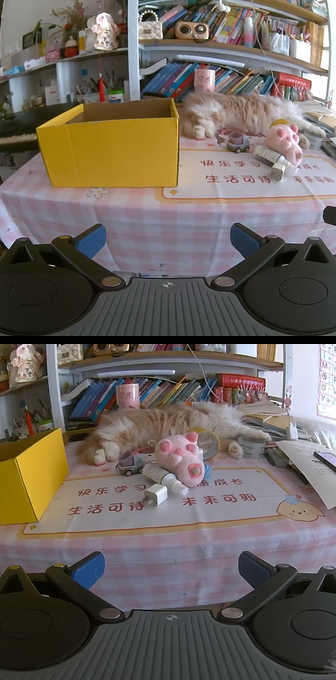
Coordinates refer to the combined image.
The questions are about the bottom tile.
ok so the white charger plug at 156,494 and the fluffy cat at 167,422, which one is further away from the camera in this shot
fluffy cat
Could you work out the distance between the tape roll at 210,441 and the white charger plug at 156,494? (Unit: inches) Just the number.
9.6
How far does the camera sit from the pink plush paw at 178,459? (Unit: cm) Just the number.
35.7
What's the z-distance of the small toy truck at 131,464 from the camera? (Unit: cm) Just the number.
43.1
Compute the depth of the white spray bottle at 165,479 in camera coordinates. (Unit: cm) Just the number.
36.1
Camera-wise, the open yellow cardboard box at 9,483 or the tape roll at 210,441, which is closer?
open yellow cardboard box
